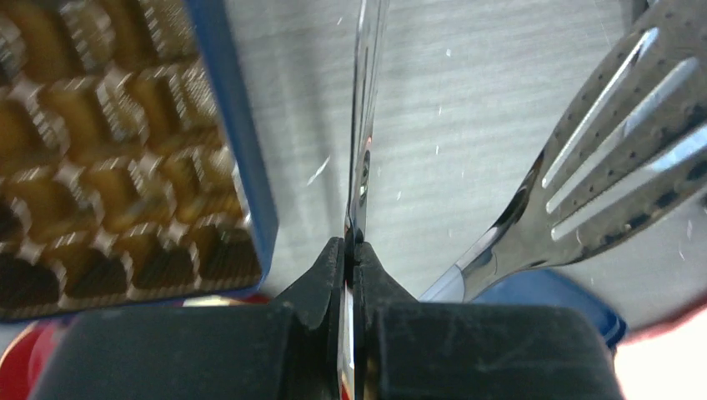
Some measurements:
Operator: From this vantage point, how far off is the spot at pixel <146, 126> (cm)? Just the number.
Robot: 18.9
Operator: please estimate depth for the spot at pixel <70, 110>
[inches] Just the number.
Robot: 7.2
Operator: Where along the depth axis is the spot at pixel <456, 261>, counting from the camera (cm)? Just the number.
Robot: 29.7
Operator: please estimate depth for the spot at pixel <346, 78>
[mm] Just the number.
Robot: 225
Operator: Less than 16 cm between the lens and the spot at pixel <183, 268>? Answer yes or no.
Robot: No
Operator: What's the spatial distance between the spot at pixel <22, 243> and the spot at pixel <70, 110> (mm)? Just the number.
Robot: 89
